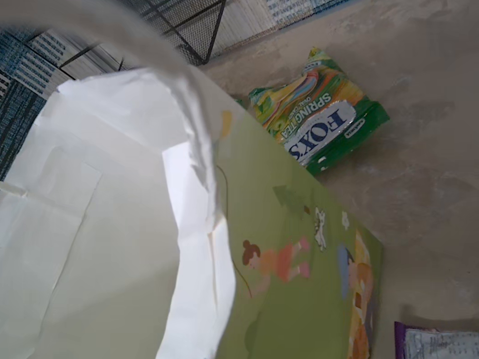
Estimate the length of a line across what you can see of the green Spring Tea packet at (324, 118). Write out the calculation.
Actual span ~ 10.7 cm
Edge pixels: (292, 81), (352, 150)
Apparent span = sqrt((352 - 292)**2 + (150 - 81)**2) = 91 px
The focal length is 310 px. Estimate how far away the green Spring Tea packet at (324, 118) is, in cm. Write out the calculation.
Depth = focal length * actual span / apparent span = 310 * 10.7 / 91 = 36.5 cm
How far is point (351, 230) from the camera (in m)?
0.222
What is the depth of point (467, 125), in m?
0.275
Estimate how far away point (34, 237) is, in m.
0.201
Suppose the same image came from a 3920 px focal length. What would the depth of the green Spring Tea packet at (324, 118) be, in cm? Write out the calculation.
Depth = focal length * actual span / apparent span = 3920 * 10.7 / 91 = 460.9 cm
